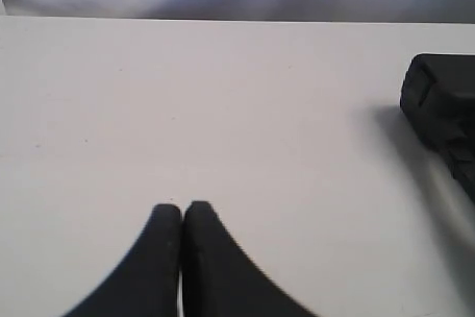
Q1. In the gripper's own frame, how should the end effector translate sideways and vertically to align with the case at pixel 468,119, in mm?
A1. right 228, then down 69

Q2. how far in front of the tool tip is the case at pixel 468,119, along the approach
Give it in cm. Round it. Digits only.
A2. 28

